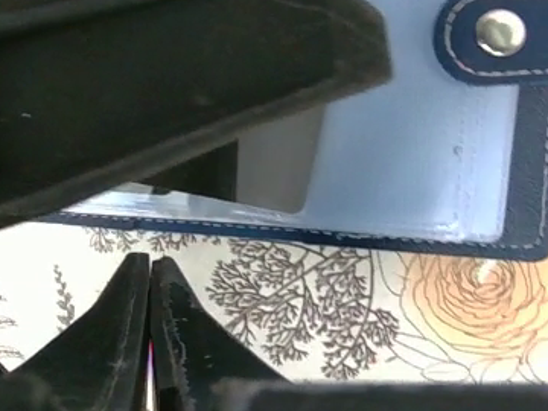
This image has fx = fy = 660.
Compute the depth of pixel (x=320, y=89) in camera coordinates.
About 0.108 m
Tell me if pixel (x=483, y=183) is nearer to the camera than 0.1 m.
No
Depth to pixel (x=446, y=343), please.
About 0.175 m
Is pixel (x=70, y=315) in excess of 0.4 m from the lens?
No
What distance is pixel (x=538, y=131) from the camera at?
About 0.165 m
